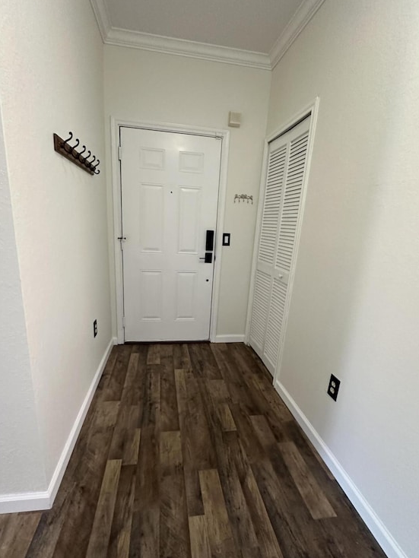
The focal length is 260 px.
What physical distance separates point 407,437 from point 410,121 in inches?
48.5

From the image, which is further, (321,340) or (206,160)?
(206,160)

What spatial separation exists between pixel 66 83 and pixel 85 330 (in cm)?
137

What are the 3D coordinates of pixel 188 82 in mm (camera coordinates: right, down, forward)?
(-175, -1637, 2261)

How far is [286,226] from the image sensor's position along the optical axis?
205 cm

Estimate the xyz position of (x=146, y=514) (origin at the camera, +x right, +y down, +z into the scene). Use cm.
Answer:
(-28, 104, 111)

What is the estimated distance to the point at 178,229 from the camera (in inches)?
97.9

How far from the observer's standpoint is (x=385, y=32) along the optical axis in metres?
1.22

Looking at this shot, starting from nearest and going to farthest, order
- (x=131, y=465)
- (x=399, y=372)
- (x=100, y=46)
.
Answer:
(x=399, y=372) < (x=131, y=465) < (x=100, y=46)

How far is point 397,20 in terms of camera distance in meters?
1.16

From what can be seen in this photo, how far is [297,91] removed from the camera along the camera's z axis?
1.93m

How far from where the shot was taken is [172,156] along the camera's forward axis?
2360 mm

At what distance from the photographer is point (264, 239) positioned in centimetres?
246

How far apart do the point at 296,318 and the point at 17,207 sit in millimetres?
1650

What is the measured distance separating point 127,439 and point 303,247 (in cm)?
162

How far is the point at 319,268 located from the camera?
160cm

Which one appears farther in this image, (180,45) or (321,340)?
(180,45)

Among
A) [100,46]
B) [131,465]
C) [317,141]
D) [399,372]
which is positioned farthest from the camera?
[100,46]

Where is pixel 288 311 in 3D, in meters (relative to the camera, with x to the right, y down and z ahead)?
(0.58, 0.24, 1.94)

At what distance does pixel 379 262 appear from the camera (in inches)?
46.4

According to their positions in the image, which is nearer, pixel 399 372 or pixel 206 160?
pixel 399 372

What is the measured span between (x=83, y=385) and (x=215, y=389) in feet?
3.10

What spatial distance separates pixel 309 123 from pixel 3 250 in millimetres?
1848
